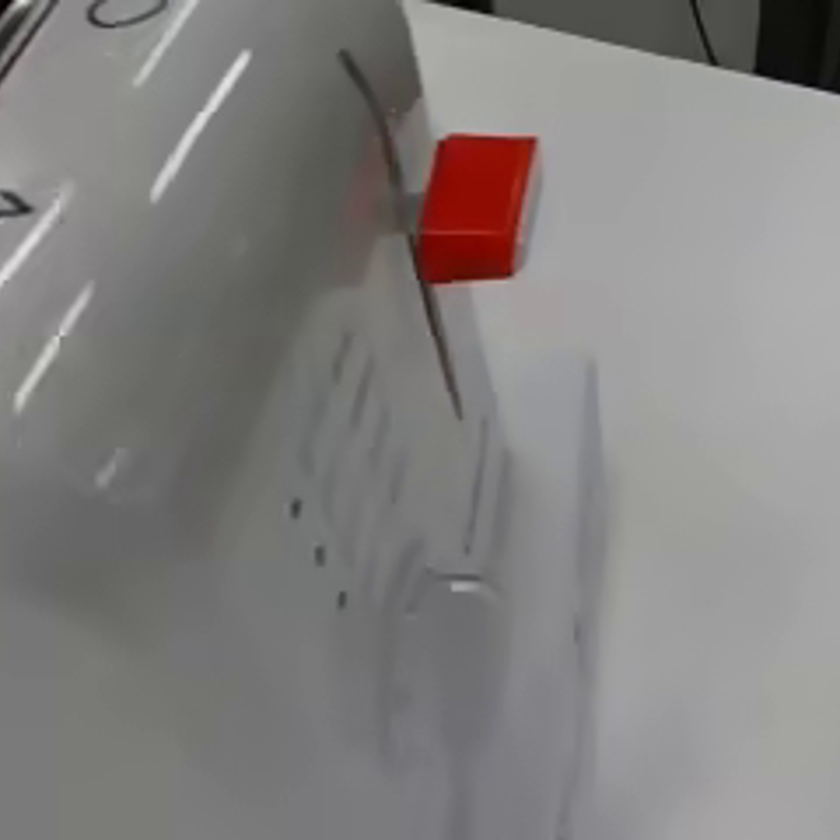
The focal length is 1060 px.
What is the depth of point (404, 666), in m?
0.217
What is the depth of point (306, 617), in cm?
17.4
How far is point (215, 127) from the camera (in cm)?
16.3
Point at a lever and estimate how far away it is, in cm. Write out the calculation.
Location: (474, 208)
Edges: (418, 210), (530, 210)
Apparent span = 530 - 418 = 112 px
Physical span ≈ 2.2 cm
Depth = focal length * physical span / apparent span = 1060 * 2.2 / 112 = 20.8 cm
